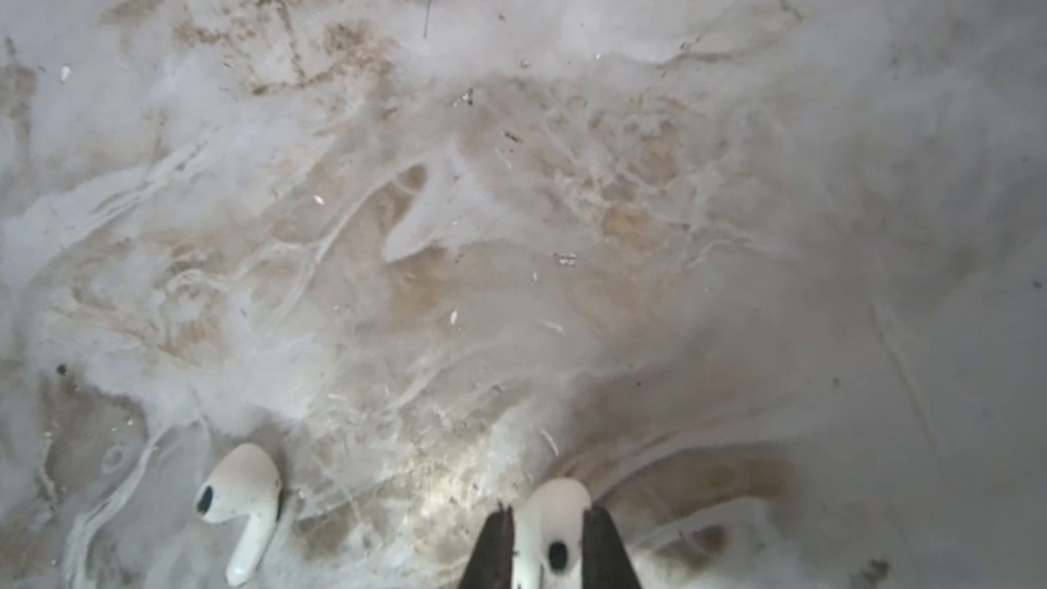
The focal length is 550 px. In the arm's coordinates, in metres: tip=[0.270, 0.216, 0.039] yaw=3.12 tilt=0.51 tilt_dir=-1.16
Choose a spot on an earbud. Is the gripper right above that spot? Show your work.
Earbud: at (559, 495)
Spot straight below the gripper: (568, 479)
Error right in the image ≈ -0.001 m
Error up in the image ≈ -0.002 m
Image right, in the arm's axes = (cos(yaw), sin(yaw)) = (cos(3.12), sin(3.12)) = (-1.000, 0.022)
Image up, in the arm's axes = (-sin(yaw), cos(yaw)) = (-0.022, -1.000)
Move = error right × image right + error up × image up = -0.001 × (-1.000, 0.022) + (-0.002) × (-0.022, -1.000) = (0.001, 0.002) m
Goal = tip + move = (0.270, 0.216) + (0.001, 0.002) = (0.271, 0.218) m
Distance to move = √(0.001² + 0.002²) = 0.002 m
Lined up (within 0.02 m)? 0.002 < 0.02, so yes
